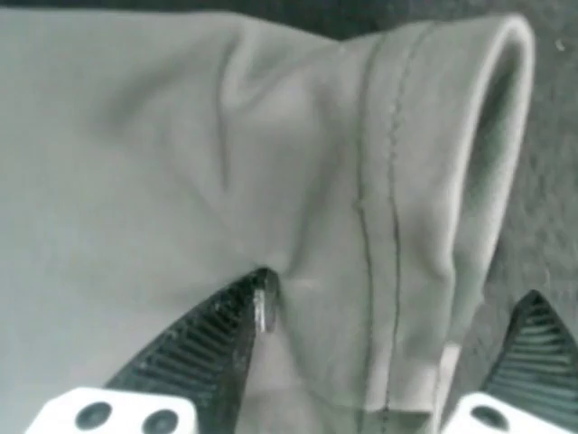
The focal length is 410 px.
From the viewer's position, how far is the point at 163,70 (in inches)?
4.84

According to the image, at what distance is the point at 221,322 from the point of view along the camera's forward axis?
103 mm

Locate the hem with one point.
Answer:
(388,226)

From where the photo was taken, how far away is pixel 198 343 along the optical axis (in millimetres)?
96

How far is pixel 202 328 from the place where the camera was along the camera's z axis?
10.0 centimetres

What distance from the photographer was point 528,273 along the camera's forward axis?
0.131 m

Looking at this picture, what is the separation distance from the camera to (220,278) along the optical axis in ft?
0.438

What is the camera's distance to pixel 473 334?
0.134m

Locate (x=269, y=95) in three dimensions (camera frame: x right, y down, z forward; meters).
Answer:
(-0.004, -0.033, 0.118)

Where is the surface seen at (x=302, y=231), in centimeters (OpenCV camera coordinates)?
(0.6, 0.7, 12.7)

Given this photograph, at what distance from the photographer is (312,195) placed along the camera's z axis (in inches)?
4.91
